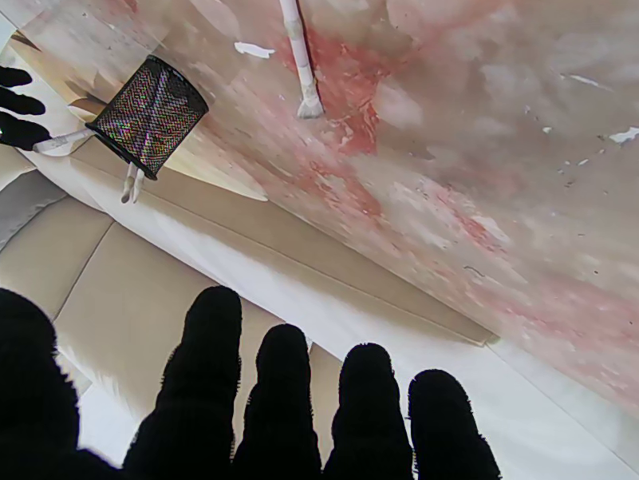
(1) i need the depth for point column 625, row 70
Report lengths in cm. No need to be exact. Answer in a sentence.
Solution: Point column 625, row 70 has a depth from the camera of 15 cm.
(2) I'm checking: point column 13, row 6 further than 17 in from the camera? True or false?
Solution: true
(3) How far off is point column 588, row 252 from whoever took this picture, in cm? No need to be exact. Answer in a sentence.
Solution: Point column 588, row 252 is at a depth of 26 cm.
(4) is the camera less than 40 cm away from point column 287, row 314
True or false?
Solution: false
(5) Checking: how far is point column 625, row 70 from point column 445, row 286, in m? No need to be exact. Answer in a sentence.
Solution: The Euclidean distance from point column 625, row 70 to point column 445, row 286 measures 0.35 m.
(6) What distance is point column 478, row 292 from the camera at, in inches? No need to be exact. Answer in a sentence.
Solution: The camera sees point column 478, row 292 at a depth of 17 in.
